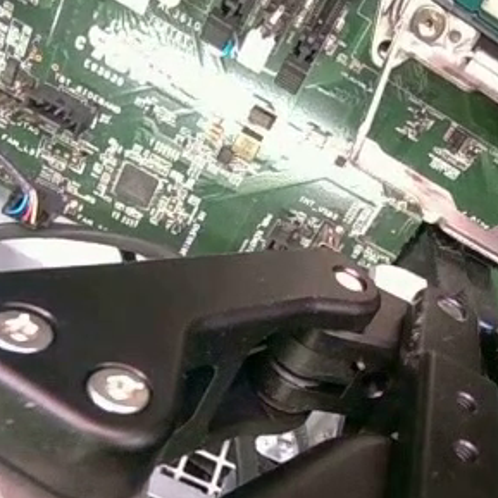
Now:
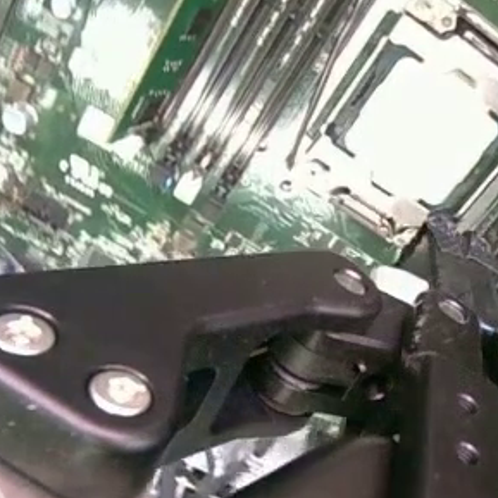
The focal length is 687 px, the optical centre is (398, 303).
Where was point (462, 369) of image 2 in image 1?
on the gripper
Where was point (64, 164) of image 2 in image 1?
[82, 41]
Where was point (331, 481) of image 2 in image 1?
on the gripper
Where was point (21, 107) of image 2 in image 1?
out of view
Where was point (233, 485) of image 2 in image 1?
hidden
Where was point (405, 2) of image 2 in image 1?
out of view
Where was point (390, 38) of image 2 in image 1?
out of view
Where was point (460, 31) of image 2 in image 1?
out of view
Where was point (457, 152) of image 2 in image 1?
out of view
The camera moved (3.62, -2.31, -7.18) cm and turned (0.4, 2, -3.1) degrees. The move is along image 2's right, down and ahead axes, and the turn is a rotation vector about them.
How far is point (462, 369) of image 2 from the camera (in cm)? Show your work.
In image 1: it moves with the camera, so can't triangulate
Estimated depth ≈ 10.2 cm
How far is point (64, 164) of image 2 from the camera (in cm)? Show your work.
In image 1: (82, 41)
Lens distortion: small
Without the rotation = (82, 41) rotated by (-0.4, -2, 3.1) degrees = (68, 25)
Disparity in y = 25 − 164 = -139 px
Pixels from centre = 25 − 303 = -278 px
Depth = (focal length × move down − pixels from centre × move ahead) / disparity = (687 × (-2.31) − (-278) × (-7.18)) / (-139) = (-1586.97 − 1996.04) / (-139) = -3583.01 / (-139) = 25.8 cm
